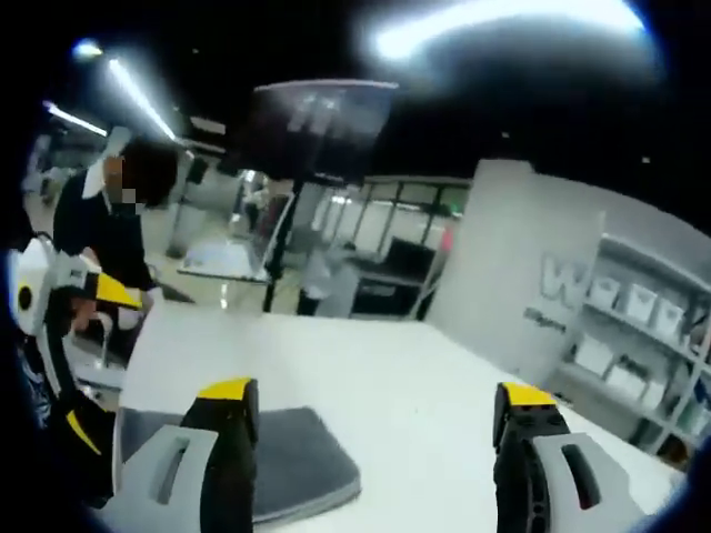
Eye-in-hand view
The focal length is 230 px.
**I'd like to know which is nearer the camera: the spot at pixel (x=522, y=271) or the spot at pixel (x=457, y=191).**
The spot at pixel (x=522, y=271).

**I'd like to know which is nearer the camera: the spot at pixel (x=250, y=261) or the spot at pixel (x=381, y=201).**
The spot at pixel (x=250, y=261).

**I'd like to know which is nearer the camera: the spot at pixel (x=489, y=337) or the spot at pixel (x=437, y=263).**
The spot at pixel (x=489, y=337).

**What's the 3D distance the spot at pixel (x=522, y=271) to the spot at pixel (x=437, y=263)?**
1.07 m.

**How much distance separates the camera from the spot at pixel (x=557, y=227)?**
1.95 m.

